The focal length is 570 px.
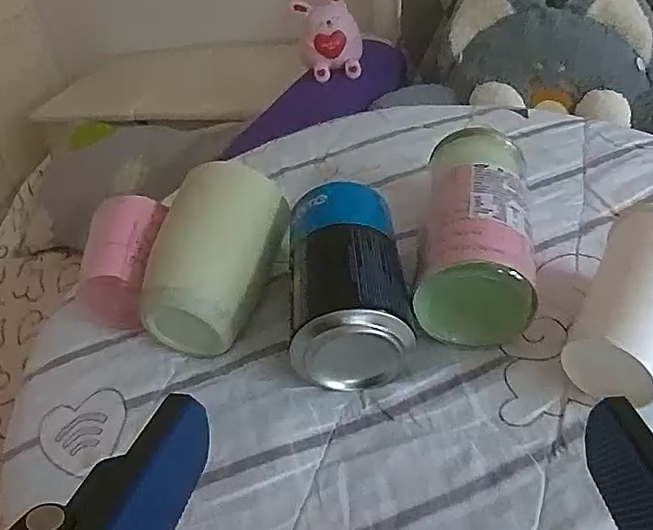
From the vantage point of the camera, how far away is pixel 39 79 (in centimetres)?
185.0

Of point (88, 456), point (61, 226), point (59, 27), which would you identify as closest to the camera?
point (88, 456)

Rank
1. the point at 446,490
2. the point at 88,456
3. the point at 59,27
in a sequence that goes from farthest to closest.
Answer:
the point at 59,27 > the point at 88,456 > the point at 446,490

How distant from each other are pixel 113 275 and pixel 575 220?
306mm

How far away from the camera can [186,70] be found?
147.9 centimetres

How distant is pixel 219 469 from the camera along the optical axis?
0.272 m

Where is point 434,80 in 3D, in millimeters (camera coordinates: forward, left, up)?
(1010, -197, 346)

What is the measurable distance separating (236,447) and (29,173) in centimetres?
199.5

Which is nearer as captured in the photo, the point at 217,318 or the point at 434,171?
the point at 217,318

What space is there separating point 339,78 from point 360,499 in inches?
32.42

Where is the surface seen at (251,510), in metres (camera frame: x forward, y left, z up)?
(0.252, 0.038, -0.116)

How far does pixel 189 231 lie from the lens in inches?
12.90

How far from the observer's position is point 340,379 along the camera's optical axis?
0.288 metres

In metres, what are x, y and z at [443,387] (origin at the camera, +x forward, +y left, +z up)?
(0.287, -0.060, -0.064)

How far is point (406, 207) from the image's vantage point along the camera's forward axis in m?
0.411

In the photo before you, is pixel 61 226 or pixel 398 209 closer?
pixel 398 209

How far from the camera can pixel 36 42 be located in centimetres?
180.2

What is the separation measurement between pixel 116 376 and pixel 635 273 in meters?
0.300

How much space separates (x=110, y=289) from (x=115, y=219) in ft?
0.159

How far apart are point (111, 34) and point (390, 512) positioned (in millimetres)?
1872

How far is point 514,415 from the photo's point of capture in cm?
26.3

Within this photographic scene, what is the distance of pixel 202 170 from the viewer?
0.356m

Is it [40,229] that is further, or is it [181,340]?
[40,229]
